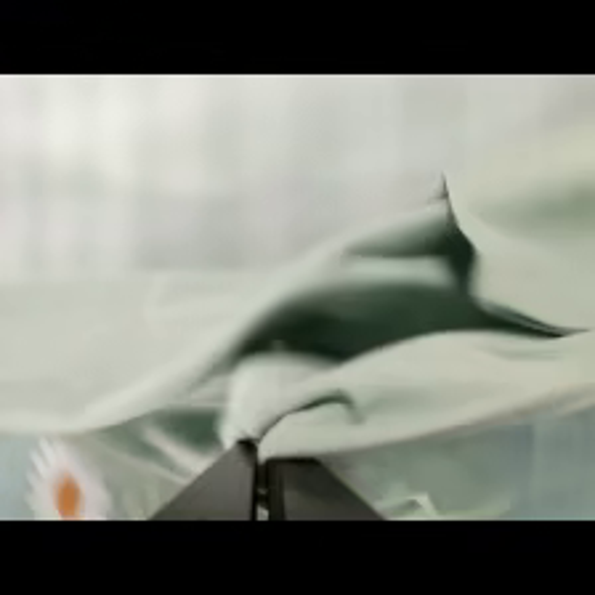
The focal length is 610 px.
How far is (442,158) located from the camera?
1.162ft

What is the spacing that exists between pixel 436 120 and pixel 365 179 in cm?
5.4

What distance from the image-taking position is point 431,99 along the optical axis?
1.153 feet

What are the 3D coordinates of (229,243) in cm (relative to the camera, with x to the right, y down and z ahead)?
(-2.1, -6.5, 45.3)

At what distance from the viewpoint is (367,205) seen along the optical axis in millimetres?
384

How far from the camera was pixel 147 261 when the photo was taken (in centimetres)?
50.4

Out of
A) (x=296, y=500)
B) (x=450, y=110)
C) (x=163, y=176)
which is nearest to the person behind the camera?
(x=296, y=500)

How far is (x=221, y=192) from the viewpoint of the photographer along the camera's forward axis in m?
0.454

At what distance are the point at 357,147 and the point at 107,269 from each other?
252mm

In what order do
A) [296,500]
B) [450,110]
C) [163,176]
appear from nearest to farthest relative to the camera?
[296,500] < [450,110] < [163,176]

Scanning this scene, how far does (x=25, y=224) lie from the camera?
0.602 m

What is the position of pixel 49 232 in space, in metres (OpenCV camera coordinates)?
(-0.199, -0.094, 0.581)

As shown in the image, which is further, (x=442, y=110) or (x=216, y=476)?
(x=442, y=110)

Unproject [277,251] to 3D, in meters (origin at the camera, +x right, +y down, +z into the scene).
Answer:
(0.013, -0.056, 0.426)

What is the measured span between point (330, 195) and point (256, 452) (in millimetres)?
259

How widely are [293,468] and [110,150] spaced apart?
0.436 m

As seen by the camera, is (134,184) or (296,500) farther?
(134,184)

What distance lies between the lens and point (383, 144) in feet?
1.220

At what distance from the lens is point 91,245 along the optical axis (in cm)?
54.5

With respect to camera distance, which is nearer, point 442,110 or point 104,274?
point 442,110

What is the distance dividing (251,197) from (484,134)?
0.165 metres

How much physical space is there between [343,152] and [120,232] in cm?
22.1

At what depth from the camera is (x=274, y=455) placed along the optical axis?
17.6cm
